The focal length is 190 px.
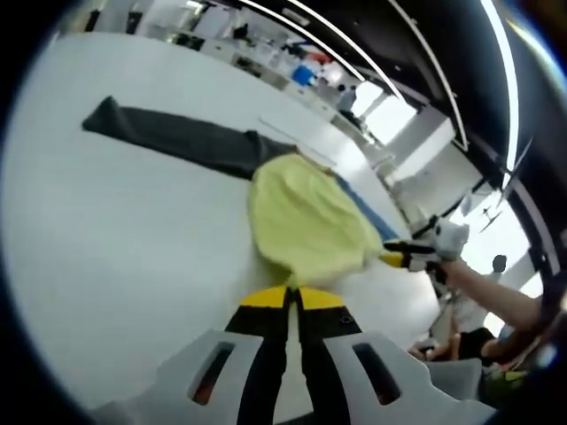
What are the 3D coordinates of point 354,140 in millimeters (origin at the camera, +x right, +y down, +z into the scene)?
(986, -1040, 2675)

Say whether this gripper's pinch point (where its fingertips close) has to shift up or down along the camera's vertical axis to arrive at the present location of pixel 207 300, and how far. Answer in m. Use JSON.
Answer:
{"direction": "down", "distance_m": 0.032}

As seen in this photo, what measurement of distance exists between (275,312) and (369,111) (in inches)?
245.98

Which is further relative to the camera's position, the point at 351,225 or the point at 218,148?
the point at 351,225

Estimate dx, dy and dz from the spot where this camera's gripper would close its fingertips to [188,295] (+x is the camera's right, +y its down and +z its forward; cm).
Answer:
(-8.6, 2.5, 0.7)

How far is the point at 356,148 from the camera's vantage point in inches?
43.09

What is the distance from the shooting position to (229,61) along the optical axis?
160.7cm

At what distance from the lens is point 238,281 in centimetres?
17.1

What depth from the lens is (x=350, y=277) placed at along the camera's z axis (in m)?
0.279

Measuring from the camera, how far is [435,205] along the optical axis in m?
3.422

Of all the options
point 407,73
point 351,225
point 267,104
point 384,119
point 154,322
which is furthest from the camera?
point 384,119

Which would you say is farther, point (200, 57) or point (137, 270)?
point (200, 57)

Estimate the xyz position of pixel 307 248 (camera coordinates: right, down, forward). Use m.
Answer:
(0.022, 0.055, 0.247)

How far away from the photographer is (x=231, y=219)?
0.214m

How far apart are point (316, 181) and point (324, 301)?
1.083ft

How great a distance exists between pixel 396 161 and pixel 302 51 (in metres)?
4.249

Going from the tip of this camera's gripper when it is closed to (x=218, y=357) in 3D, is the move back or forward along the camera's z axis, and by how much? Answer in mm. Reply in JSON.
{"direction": "back", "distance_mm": 76}

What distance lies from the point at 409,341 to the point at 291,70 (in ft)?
8.577

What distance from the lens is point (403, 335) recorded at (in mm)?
263

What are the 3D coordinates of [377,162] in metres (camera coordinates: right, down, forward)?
(1.254, -0.651, 2.471)

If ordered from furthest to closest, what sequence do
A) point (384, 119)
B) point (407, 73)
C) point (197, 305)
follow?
point (384, 119), point (407, 73), point (197, 305)

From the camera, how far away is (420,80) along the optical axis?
2741 millimetres

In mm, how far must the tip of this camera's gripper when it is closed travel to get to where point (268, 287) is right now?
75

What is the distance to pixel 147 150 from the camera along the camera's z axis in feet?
0.604

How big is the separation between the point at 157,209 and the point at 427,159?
492.8 centimetres

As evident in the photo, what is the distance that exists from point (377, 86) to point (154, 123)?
21.535 ft
